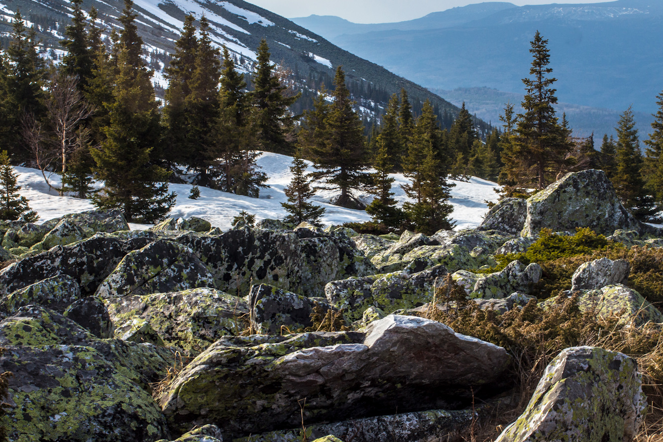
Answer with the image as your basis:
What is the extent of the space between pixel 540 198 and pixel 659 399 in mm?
12865

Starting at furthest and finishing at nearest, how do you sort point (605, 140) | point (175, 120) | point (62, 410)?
1. point (605, 140)
2. point (175, 120)
3. point (62, 410)

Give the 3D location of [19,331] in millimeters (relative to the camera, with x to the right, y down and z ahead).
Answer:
(-2436, 877, 4561)

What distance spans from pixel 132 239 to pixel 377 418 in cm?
545

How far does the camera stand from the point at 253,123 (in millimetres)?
36504

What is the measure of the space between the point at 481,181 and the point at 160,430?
2127 inches

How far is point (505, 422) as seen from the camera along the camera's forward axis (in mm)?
4487

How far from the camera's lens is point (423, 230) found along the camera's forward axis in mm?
24932

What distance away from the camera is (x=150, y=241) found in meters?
8.18

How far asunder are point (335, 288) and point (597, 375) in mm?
4180

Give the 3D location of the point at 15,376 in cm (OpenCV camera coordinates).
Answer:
(-222, 110, 409)

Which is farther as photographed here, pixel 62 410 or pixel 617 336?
pixel 617 336

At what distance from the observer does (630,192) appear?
3939cm

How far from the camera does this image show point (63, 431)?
3.88m

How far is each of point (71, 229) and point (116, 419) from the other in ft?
32.4

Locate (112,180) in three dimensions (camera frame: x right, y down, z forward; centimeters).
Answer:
(-970, -181, 2567)

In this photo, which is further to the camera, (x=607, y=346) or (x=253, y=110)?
(x=253, y=110)

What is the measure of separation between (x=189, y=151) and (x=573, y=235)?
29.1 metres

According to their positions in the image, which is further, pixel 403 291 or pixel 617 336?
pixel 403 291

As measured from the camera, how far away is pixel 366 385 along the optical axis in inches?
174

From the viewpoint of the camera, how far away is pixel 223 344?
4.42 metres

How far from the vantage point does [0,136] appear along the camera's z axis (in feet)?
127

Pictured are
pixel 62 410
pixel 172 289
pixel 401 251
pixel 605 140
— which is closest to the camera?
pixel 62 410
